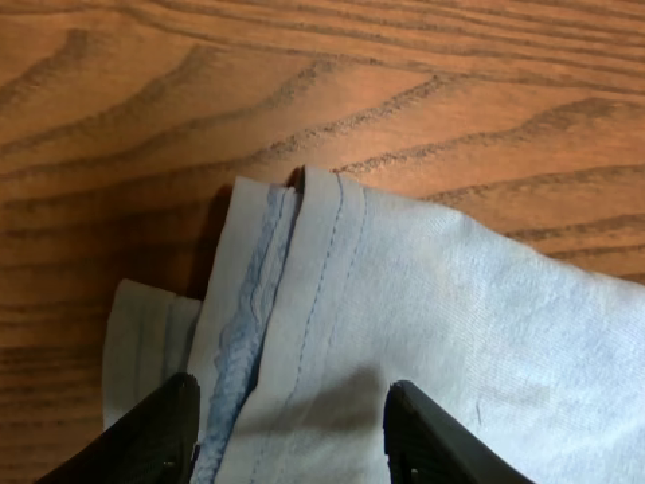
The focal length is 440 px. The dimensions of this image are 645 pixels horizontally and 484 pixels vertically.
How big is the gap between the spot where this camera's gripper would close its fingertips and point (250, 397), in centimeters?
1.4

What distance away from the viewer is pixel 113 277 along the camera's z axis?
107 mm

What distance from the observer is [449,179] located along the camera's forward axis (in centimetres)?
12.4

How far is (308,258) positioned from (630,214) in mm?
101

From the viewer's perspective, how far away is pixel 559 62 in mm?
129

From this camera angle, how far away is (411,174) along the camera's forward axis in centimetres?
12.2

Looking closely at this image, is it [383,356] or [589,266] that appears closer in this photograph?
[383,356]

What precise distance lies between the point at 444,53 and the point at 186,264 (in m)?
0.090

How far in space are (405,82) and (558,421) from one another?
10.0 centimetres

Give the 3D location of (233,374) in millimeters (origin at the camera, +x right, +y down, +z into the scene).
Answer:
(-21, 32, 103)

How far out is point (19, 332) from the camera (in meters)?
0.103

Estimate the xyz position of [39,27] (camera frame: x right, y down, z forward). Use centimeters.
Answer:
(-6.9, -5.3, 10.2)

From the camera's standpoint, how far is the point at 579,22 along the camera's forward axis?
0.130 meters

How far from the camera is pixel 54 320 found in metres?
0.104

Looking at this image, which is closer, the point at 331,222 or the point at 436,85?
the point at 331,222

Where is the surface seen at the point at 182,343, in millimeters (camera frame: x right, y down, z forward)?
(-34, 24, 103)

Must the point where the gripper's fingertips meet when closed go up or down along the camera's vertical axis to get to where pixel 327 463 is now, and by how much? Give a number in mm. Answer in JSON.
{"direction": "down", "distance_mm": 22}

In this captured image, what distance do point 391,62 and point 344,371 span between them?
0.083 metres

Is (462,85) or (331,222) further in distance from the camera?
(462,85)

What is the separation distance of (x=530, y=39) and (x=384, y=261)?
0.260 ft

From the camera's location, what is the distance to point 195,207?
0.110 m

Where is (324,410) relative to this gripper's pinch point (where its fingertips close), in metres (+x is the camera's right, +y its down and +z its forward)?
(0.007, 0.008, 0.013)

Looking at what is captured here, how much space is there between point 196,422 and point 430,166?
0.089 meters

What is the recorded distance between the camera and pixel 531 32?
127 mm

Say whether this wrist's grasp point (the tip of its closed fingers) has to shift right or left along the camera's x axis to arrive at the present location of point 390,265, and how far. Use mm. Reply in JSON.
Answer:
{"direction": "right", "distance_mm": 23}
